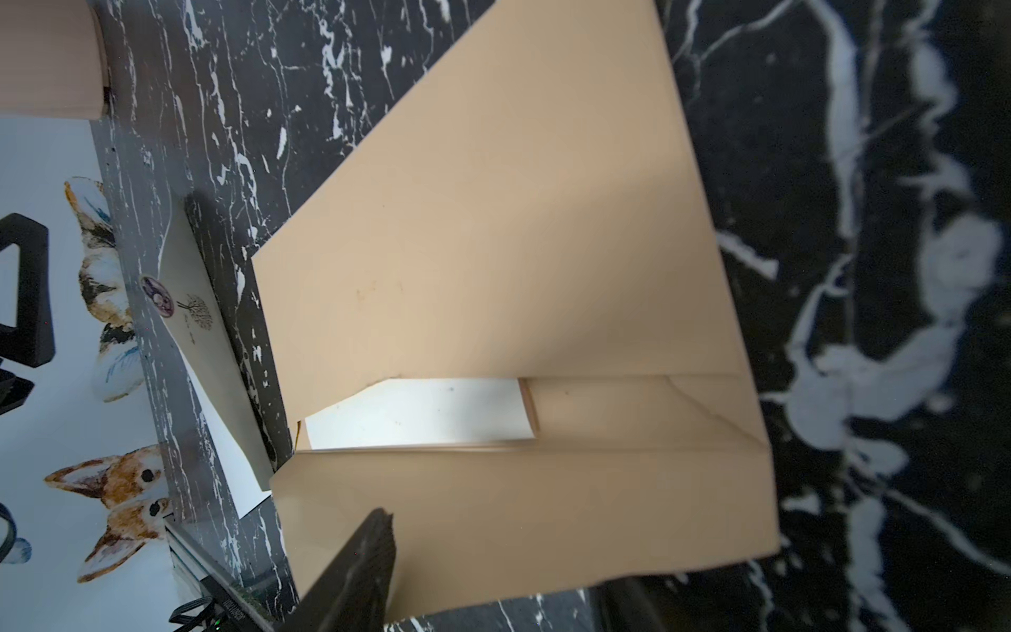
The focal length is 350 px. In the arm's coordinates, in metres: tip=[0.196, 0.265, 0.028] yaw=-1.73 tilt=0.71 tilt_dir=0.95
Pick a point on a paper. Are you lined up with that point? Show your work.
Paper: at (422, 412)
Where the gripper would land if lowered vertically: (528, 487)
Offset right in the picture ≈ -0.045 m
Offset up in the picture ≈ 0.011 m
Picture right, in the arm's axes = (cos(yaw), sin(yaw)) = (cos(-1.73), sin(-1.73)) = (-0.159, -0.987)
Picture up, in the arm's axes = (-sin(yaw), cos(yaw)) = (0.987, -0.159)
Move = offset right · picture right + offset up · picture up = -0.045 · (-0.159, -0.987) + 0.011 · (0.987, -0.159) = (0.018, 0.043) m
Target = tip + move = (0.196, 0.265) + (0.018, 0.043) = (0.214, 0.308) m
Length of the move = √(0.018² + 0.043²) = 0.047 m
Lined up (within 0.02 m)? 0.047 ≥ 0.02, so no
